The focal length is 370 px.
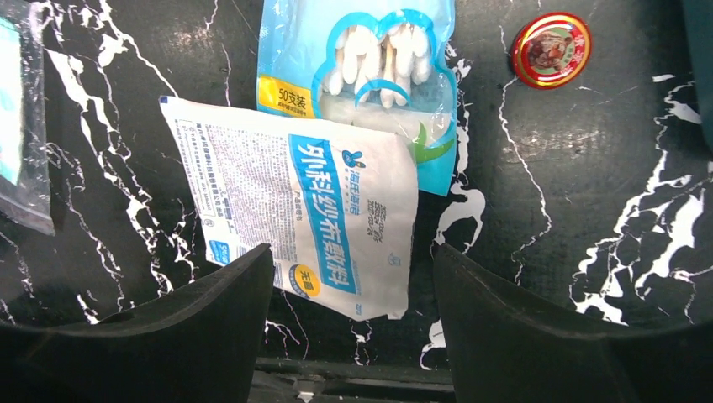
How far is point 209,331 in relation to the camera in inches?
3.30

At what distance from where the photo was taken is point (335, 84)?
13.6 cm

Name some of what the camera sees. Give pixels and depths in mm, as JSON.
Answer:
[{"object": "packet", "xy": [312, 218], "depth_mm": 151}]

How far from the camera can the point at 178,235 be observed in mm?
210

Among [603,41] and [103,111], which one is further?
[103,111]

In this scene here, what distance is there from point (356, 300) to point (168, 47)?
0.145 m

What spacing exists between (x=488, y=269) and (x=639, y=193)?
69 mm

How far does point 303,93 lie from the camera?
5.75 inches

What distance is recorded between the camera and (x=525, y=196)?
0.159 meters

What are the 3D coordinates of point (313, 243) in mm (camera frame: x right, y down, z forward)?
(-19, 16, 158)

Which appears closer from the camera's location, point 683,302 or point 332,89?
point 332,89

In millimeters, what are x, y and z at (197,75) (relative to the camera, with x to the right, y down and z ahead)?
(-75, -61, 171)

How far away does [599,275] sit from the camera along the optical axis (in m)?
0.165

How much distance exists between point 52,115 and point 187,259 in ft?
0.349

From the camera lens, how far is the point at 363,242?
145 millimetres

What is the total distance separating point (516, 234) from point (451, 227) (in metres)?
0.029

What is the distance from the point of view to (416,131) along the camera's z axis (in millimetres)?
131

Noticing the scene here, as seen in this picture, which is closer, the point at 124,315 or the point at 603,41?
the point at 124,315
